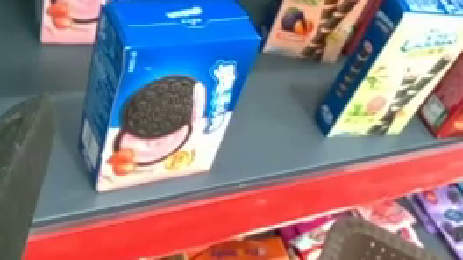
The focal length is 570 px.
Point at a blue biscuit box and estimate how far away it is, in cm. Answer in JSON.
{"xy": [174, 43], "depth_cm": 35.5}
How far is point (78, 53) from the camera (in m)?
0.547
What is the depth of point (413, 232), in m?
1.097
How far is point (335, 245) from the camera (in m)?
0.543
